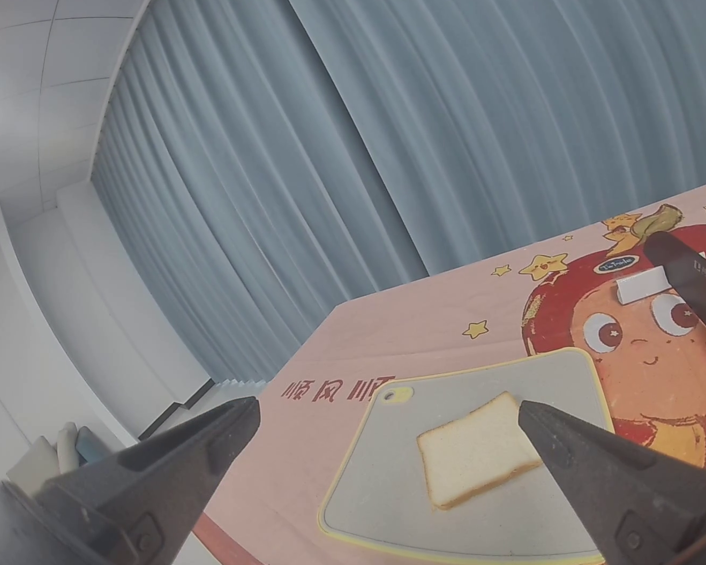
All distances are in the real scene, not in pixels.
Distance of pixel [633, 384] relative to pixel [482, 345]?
Roughly 18 centimeters in a straight line.
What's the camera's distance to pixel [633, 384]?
Roughly 15 centimeters from the viewpoint.
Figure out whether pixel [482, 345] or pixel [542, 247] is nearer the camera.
Pixel [482, 345] is in front.
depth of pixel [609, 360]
The depth is 19 centimeters.
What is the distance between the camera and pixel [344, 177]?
Roughly 109 centimeters from the viewpoint.
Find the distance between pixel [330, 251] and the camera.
Its depth is about 135 centimeters.
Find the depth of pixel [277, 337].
Estimated at 192 centimeters.
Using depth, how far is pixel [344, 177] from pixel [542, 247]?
The distance is about 85 centimeters.
